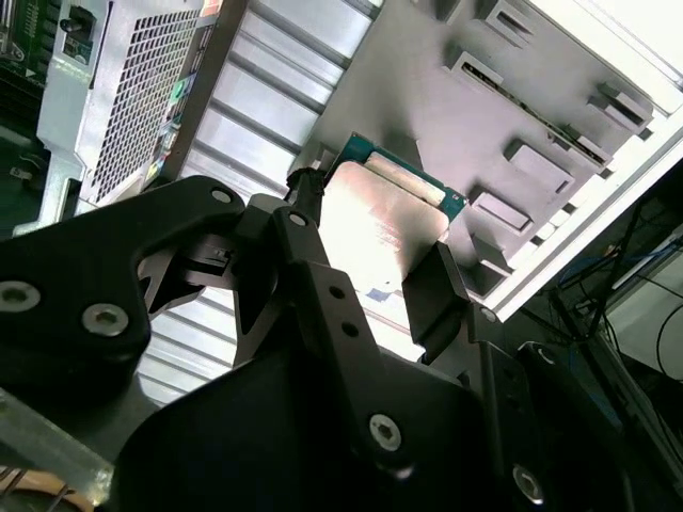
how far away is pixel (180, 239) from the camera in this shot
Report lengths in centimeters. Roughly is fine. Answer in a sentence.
The depth is 9 centimeters.
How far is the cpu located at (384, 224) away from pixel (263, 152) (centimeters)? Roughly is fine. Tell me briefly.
Around 23 centimeters.
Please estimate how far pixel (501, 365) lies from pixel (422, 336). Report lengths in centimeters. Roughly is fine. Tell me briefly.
Straight line: 5 centimeters.
